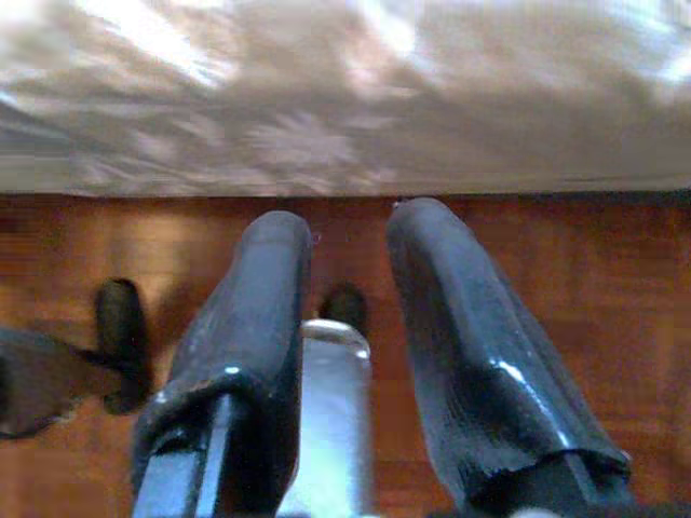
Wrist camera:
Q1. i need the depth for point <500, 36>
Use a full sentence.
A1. Point <500, 36> is at a depth of 262 mm.

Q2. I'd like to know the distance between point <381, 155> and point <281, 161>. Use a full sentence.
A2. Taking depth into account, point <381, 155> and point <281, 161> are 101 mm apart.

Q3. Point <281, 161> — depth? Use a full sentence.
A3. The depth of point <281, 161> is 432 mm.

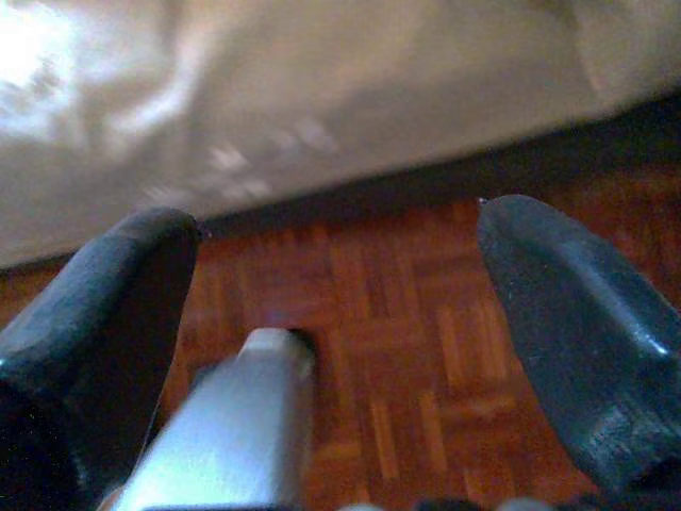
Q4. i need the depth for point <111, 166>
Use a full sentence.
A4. Point <111, 166> is at a depth of 318 mm.

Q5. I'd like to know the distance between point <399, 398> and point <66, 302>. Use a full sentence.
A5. Taking depth into account, point <399, 398> and point <66, 302> are 669 mm apart.

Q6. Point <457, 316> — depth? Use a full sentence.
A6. The depth of point <457, 316> is 684 mm.

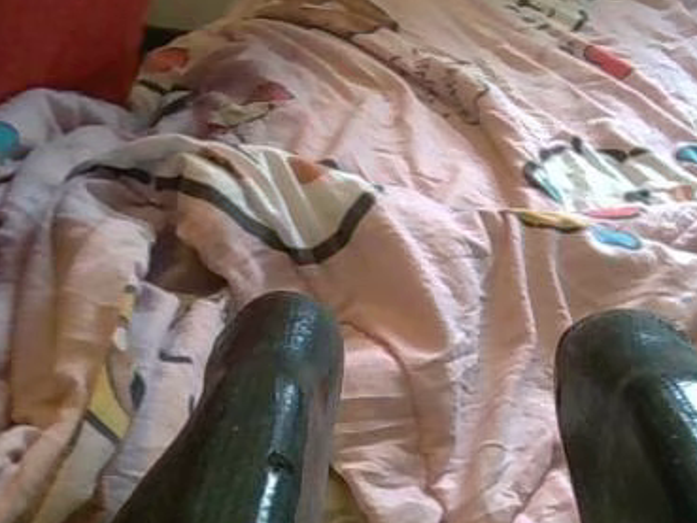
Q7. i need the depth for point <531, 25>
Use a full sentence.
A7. Point <531, 25> is at a depth of 1022 mm.

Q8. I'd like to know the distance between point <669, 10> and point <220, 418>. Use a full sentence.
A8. Taking depth into account, point <669, 10> and point <220, 418> are 1256 mm apart.

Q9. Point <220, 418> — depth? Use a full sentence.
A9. The depth of point <220, 418> is 71 mm.

